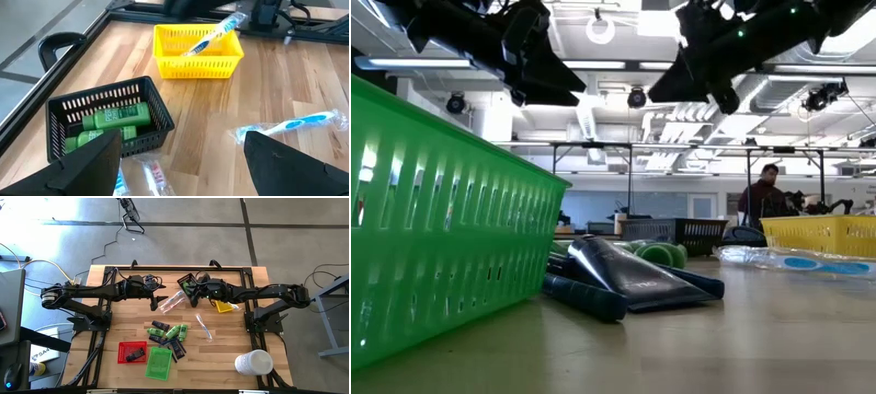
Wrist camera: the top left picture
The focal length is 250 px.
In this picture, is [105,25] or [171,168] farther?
[105,25]

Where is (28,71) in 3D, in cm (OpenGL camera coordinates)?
(-114.8, 20.7, -190.9)

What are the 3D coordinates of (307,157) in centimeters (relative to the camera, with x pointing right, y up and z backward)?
(4.1, -1.9, -8.0)

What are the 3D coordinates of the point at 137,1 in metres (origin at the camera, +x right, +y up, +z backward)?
(-0.098, 0.255, -0.666)

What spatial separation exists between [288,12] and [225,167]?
1.598ft

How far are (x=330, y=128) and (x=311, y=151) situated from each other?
62mm

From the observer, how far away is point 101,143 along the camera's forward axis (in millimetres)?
88

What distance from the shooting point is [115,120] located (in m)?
0.36

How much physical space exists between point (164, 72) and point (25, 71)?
1.87 metres

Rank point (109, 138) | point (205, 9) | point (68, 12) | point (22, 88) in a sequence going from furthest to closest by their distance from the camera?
point (68, 12) → point (22, 88) → point (205, 9) → point (109, 138)

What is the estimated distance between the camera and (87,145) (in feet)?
0.28

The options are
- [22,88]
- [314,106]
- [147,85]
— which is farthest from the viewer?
[22,88]

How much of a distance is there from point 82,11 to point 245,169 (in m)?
2.82

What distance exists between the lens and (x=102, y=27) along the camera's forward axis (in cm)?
59.7

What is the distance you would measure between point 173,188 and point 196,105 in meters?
0.15

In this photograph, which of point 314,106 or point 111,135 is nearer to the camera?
point 111,135

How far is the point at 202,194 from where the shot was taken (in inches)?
12.20

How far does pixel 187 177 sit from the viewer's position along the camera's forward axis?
0.33m

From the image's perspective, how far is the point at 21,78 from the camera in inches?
72.68

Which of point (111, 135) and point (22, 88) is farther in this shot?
point (22, 88)

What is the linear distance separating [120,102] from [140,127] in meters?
0.05

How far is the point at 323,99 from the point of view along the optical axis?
0.44 meters

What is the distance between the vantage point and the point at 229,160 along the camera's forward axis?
34.7 cm
